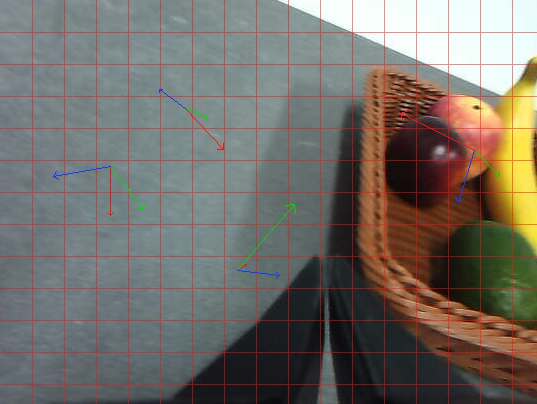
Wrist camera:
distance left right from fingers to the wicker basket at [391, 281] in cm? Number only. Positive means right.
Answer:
+2.9
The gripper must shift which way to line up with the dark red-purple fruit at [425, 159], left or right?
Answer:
right
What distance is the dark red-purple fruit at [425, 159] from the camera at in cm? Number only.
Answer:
34.4
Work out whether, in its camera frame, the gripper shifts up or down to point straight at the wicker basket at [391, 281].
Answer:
down
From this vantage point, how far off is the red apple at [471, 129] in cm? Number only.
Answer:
38.5
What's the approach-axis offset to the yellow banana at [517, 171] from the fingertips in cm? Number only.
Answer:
25.7
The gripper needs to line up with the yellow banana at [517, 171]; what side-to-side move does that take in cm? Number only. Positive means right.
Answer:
+15.8
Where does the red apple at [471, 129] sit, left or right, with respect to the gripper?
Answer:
right
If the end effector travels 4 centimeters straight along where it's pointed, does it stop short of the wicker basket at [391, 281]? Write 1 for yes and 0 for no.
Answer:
1
